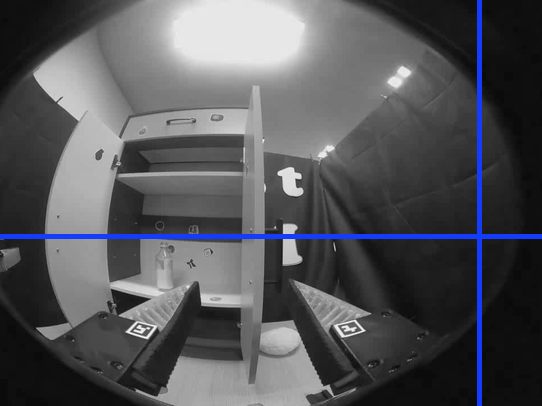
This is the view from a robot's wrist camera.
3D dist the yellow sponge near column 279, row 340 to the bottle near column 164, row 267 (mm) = 535
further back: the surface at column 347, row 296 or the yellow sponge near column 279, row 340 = surface at column 347, row 296
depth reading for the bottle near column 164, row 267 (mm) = 470
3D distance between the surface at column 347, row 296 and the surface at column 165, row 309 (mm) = 1220
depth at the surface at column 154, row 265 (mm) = 654
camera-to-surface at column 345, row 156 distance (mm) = 1152
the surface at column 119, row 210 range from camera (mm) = 513
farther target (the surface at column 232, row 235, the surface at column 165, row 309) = surface at column 232, row 235
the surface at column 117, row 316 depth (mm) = 52
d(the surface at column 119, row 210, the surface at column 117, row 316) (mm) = 680
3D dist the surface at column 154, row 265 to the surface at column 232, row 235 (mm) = 410
